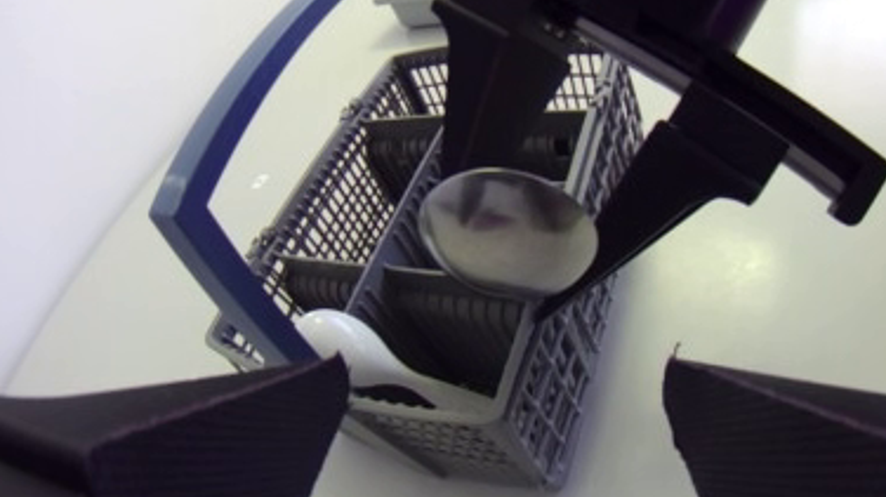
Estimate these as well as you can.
**If the white spoon located at (340, 335) were nudged slightly to the left from the camera's view, would the white spoon located at (340, 335) and the metal spoon located at (507, 227) end up further apart or closer together?
[a] further apart
[b] closer together**
a

**Would a line sliding down from the top of the photo reach the metal spoon located at (507, 227) before the white spoon located at (340, 335)?
[a] no
[b] yes**
b

**Which side of the metal spoon located at (507, 227), left or right in the image, would need padding to protect it from a sideways knock against the white spoon located at (340, 335)?
[a] left
[b] right**
a

